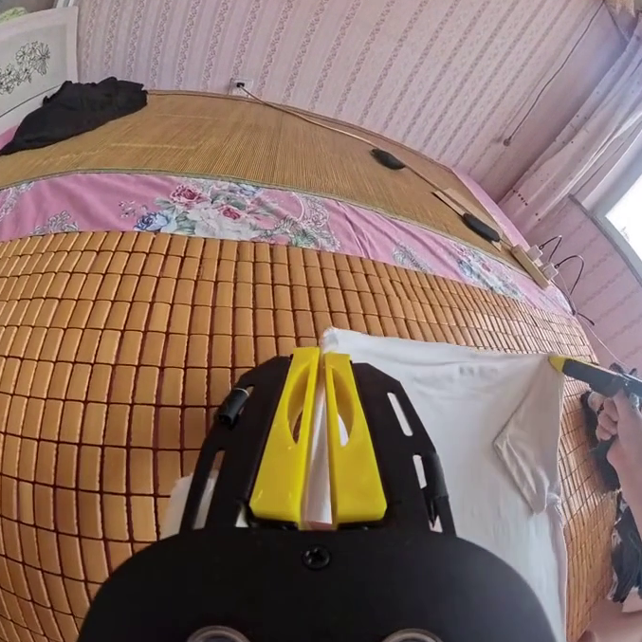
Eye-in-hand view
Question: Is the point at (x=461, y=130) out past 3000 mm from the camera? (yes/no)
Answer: no

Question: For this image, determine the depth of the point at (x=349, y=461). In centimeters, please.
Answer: 6.9

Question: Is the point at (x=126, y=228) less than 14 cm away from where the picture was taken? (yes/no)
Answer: no

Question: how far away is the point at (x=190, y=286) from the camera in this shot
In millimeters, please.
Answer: 317

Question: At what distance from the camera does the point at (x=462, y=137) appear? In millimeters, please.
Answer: 1311

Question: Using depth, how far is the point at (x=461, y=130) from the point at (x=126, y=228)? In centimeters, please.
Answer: 180.9

